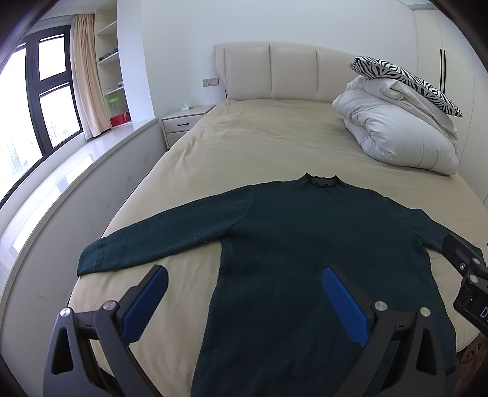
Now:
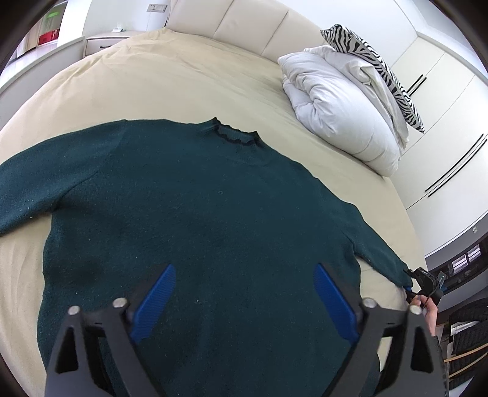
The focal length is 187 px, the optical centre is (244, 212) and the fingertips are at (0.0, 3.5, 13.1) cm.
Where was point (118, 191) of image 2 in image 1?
[264, 225]
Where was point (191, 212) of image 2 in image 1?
[307, 233]
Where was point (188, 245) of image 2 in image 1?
[308, 251]
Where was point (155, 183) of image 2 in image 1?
[283, 220]
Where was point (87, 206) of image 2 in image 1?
[246, 234]
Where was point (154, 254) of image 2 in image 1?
[290, 256]
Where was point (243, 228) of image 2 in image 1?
[339, 238]
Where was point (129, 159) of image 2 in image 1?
[264, 208]
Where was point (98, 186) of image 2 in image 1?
[250, 223]
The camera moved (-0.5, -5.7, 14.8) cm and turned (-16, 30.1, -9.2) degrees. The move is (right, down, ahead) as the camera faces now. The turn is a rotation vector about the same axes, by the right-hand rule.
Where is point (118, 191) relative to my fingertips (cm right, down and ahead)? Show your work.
Same point in image 1: (264, 225)
Lens distortion: too large to triangulate
Estimated depth: about 17.0 cm
Right of the camera: about -13.7 cm
Down from the camera: about -2.3 cm
From the fingertips = (right, down, depth) - fingertips = (-13.7, -2.3, 17.0) - (0.0, 3.5, 13.1) = (-13.7, -5.8, 3.9) cm
Between the fingers? no
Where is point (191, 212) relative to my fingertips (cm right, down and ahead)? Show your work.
Same point in image 1: (307, 233)
Lens distortion: too large to triangulate
Estimated depth: about 20.6 cm
Right of the camera: about -6.0 cm
Down from the camera: about 0.0 cm
From the fingertips = (right, down, depth) - fingertips = (-6.0, 0.0, 20.6) - (0.0, 3.5, 13.1) = (-6.0, -3.5, 7.5) cm
Between the fingers? no
